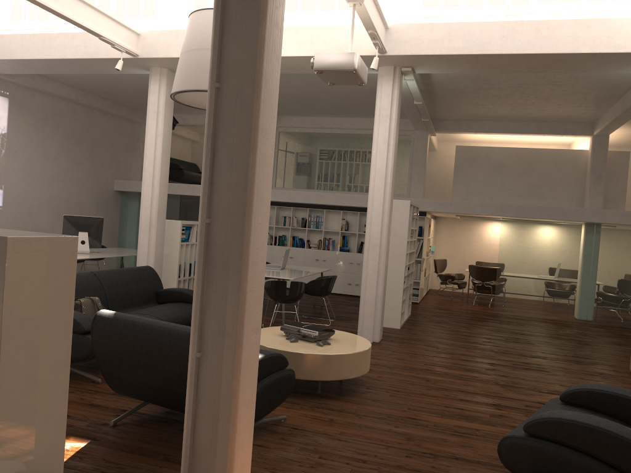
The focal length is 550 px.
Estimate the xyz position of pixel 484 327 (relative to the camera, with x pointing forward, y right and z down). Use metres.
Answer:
(12.48, 3.85, 2.08)

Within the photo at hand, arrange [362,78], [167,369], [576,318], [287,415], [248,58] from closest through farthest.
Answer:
[248,58] → [167,369] → [287,415] → [362,78] → [576,318]

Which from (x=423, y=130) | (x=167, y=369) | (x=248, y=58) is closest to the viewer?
(x=248, y=58)

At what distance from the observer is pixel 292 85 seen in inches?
515

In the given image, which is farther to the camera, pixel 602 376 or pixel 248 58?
pixel 602 376

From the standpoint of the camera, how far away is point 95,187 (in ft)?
55.8

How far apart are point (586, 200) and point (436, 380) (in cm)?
950

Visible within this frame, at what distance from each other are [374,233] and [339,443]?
5.12m

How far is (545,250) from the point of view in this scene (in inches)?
574

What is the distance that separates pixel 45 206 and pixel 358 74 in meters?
11.5

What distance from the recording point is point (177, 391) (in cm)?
477

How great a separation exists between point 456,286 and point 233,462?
16669 mm

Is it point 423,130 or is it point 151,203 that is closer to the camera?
point 151,203

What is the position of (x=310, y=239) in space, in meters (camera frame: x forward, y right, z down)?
(16.80, -0.16, 0.10)

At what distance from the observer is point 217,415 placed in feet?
12.6

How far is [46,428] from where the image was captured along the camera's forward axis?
326cm

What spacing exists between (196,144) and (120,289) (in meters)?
14.8

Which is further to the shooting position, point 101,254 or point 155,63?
point 101,254

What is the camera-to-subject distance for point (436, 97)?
13.2 metres

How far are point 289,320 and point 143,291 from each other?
3516 millimetres

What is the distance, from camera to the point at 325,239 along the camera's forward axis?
1629 cm

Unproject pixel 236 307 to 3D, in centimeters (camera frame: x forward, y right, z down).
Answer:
(381, -55, 49)

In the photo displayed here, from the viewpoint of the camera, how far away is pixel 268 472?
4563mm
